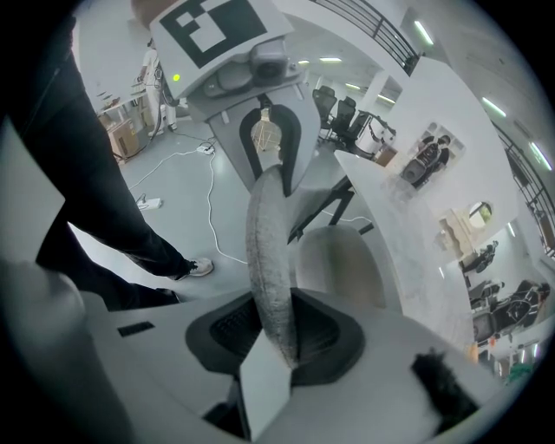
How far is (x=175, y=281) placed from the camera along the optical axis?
64.0 centimetres

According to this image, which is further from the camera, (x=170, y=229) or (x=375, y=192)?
(x=170, y=229)

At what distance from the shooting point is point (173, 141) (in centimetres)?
134.4

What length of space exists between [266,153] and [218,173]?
77.4 centimetres

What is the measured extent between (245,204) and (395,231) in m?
1.02

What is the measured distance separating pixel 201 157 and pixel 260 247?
164.1 centimetres

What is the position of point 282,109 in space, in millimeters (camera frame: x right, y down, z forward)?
(2, -103, 95)

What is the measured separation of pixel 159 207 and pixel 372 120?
376.6 cm

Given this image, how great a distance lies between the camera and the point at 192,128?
5.258 feet

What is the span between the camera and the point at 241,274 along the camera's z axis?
30.73 inches

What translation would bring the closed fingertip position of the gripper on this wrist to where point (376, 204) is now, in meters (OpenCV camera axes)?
(0.229, -0.097, 0.150)

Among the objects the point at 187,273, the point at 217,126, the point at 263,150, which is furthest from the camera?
the point at 263,150

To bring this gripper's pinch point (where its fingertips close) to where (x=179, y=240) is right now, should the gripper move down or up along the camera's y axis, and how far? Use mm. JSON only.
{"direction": "down", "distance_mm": 68}

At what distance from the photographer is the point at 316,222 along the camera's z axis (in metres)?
1.19

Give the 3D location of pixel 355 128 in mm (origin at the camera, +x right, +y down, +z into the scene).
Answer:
(1708, -2132, 2293)

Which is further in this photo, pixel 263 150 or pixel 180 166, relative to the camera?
pixel 263 150

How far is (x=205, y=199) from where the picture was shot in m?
0.99

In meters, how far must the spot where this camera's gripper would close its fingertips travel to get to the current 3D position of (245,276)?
0.76

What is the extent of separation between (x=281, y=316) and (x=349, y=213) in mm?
1506

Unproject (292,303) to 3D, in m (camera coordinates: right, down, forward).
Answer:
(0.009, 0.059, 0.085)

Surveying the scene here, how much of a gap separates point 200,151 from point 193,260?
1319mm

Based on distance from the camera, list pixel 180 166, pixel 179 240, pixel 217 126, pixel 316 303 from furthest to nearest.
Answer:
pixel 180 166 > pixel 179 240 > pixel 217 126 > pixel 316 303

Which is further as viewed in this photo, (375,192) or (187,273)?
(187,273)

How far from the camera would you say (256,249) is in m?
0.09

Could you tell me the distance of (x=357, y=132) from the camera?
2.32 metres

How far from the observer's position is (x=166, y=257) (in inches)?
19.96

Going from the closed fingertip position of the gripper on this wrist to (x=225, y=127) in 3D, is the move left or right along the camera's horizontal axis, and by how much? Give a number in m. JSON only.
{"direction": "left", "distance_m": 0.042}
